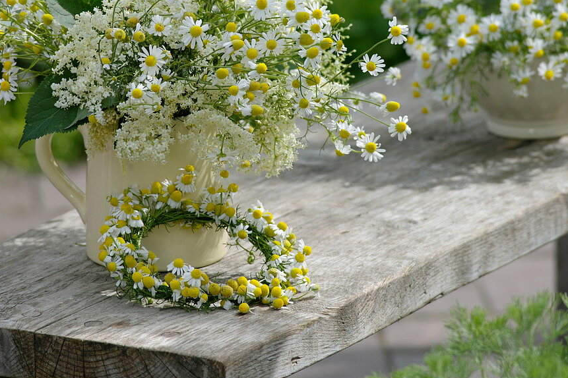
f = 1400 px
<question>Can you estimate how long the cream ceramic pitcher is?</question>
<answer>16.1 cm</answer>
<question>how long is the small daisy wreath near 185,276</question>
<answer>15.5 cm</answer>
